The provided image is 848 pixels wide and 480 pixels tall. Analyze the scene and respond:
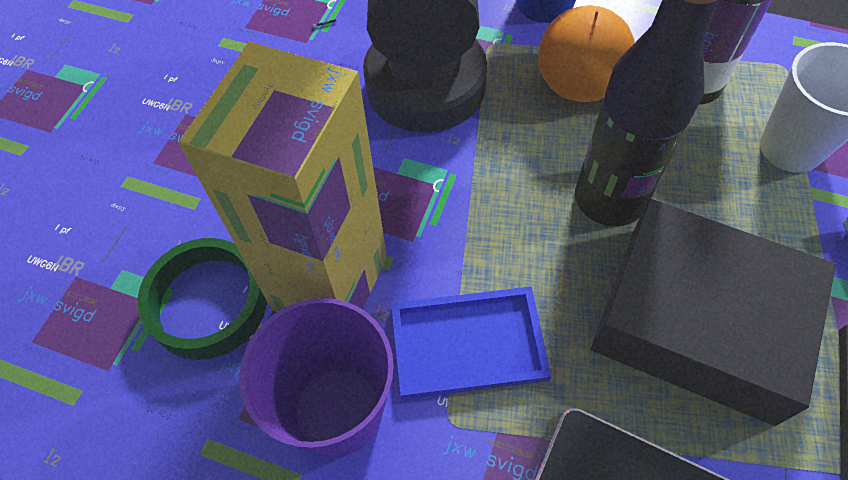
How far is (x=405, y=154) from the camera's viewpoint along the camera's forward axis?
1.909 feet

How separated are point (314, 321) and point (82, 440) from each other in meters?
0.195

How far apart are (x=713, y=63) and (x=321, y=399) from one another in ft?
1.378

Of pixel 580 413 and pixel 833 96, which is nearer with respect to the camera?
pixel 580 413

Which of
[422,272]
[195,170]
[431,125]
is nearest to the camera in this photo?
[195,170]

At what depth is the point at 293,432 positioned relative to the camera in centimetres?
43.5

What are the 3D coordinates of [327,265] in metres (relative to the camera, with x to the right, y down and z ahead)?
(-0.058, 0.015, 0.398)

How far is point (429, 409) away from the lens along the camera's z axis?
18.53 inches

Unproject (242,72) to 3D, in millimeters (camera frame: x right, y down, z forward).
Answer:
(-96, -88, 349)

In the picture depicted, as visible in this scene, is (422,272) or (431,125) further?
(431,125)

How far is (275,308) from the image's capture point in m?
0.503

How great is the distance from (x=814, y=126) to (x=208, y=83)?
522 mm

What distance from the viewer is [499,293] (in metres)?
0.502

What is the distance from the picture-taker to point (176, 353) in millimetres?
489

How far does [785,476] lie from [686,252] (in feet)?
0.532

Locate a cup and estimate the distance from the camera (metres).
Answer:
(805, 119), 0.506 metres

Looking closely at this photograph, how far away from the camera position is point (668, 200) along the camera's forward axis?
0.551 metres

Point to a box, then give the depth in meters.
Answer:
[718, 313], 0.448 meters

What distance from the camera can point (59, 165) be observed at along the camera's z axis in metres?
0.585
